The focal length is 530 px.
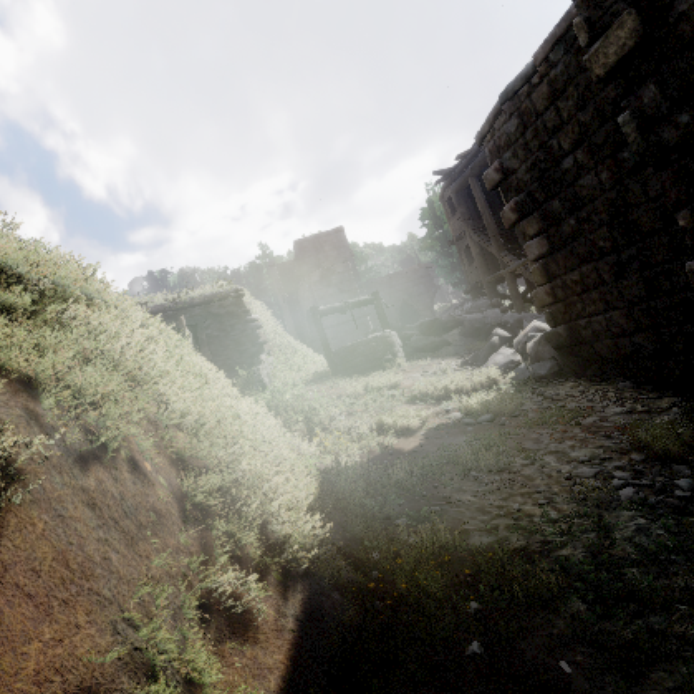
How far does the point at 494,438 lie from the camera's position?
6.53 meters

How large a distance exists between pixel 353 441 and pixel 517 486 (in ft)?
8.09

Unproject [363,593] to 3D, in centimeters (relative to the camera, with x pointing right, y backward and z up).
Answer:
(9, -384, -166)

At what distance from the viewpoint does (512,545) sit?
158 inches

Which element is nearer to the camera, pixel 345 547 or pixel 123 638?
pixel 123 638

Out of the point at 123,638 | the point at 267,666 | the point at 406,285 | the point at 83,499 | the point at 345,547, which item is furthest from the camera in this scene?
the point at 406,285

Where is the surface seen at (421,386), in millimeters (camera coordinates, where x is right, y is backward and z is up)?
(1265, -9555, -645)

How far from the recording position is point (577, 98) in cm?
777

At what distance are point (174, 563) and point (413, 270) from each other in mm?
40615

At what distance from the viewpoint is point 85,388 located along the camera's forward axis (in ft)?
9.56

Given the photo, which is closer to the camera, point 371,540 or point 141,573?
point 141,573

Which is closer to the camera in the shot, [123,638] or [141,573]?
[123,638]

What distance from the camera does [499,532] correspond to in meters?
4.54

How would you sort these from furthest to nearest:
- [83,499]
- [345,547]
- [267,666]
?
[345,547] → [267,666] → [83,499]

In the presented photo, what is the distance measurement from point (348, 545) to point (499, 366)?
6557mm

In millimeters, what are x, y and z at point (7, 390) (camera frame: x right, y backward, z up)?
(-1584, -2369, -197)

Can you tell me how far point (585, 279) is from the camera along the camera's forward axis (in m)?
9.11

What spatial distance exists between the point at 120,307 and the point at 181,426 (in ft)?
3.75

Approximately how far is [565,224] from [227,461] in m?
7.58

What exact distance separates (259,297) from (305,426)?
168 ft

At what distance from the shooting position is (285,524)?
11.5 feet

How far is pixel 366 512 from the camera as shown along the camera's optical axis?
518 cm

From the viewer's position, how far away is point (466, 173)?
82.6 feet
